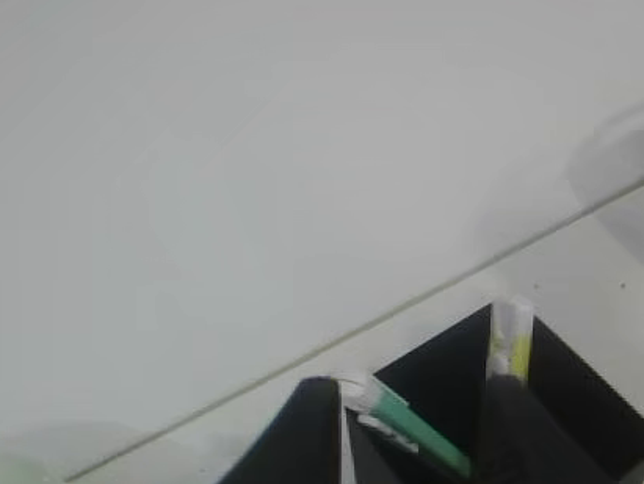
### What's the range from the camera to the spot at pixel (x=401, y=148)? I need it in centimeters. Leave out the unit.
49.1

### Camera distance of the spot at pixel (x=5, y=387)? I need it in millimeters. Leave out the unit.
401

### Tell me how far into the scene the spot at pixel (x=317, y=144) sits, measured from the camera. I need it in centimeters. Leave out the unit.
50.2

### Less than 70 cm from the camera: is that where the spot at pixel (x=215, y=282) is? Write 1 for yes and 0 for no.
1

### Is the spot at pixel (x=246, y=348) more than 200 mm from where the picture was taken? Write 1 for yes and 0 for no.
1

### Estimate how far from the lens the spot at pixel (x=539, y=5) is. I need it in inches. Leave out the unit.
23.1

